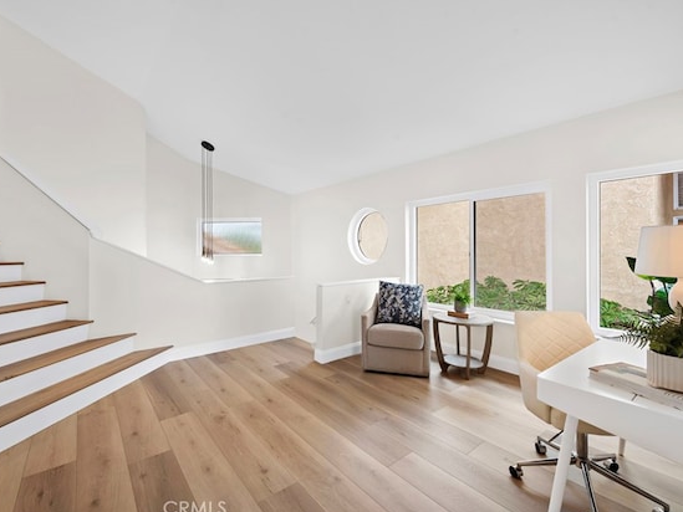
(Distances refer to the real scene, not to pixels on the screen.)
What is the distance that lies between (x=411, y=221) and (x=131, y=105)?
376 cm

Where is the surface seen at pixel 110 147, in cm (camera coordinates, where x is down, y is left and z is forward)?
(-127, 269, 354)

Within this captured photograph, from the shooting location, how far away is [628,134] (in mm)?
2407

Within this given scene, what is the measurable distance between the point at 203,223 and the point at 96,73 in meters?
2.41

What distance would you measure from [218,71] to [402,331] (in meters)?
3.04

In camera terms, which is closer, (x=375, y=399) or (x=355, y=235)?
(x=375, y=399)

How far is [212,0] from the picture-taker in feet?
7.09

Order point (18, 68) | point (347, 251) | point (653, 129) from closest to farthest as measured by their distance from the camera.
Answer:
point (653, 129)
point (18, 68)
point (347, 251)

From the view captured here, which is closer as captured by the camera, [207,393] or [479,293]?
[207,393]

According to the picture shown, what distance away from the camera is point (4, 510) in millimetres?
1444

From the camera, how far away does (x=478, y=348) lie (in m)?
3.41

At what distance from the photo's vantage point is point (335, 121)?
3187 millimetres

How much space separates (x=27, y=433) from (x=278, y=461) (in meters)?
1.68

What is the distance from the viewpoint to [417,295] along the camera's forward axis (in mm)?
3378

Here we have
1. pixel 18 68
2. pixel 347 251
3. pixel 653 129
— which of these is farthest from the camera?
pixel 347 251

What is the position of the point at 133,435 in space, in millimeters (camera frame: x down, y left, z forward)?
(1225, 1419, 2090)

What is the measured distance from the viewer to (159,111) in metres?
3.87

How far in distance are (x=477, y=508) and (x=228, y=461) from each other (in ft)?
4.51

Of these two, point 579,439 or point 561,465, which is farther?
point 579,439

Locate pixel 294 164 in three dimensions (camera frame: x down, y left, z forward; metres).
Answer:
(-1.31, 0.68, 4.38)

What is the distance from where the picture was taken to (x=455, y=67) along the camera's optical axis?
2250 mm

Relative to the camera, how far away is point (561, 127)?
275cm

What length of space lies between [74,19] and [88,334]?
2.85 meters
